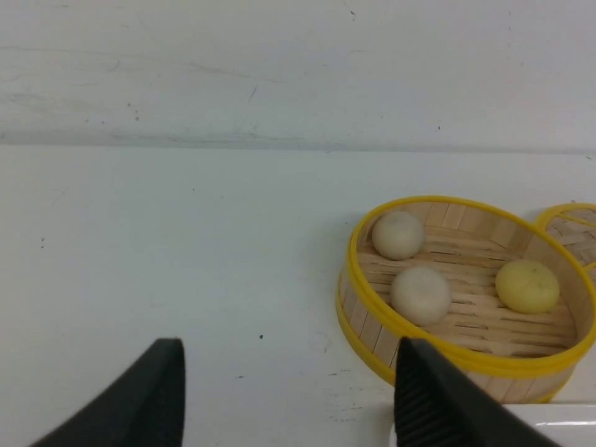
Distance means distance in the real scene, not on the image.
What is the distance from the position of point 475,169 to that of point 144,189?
1.513 feet

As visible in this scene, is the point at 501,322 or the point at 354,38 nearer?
the point at 501,322

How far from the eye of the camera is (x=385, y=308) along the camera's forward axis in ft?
1.54

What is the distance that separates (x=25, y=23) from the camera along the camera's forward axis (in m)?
0.64

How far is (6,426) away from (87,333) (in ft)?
0.33

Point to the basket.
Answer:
[467,362]

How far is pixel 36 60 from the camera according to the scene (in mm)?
671

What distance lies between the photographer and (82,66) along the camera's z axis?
68.5 centimetres

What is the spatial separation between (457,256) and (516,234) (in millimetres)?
66

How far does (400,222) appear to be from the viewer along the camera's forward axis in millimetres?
567

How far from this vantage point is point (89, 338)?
1.564 ft

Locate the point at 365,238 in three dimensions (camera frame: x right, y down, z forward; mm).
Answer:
(69, 16, 574)

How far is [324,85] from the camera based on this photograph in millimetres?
754

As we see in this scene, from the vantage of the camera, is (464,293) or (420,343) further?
(464,293)

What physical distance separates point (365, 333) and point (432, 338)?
6.2 centimetres

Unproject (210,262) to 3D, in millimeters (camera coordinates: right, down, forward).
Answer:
(-90, 41, 577)

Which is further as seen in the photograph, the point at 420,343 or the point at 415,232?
the point at 415,232

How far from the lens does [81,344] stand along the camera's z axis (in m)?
0.47
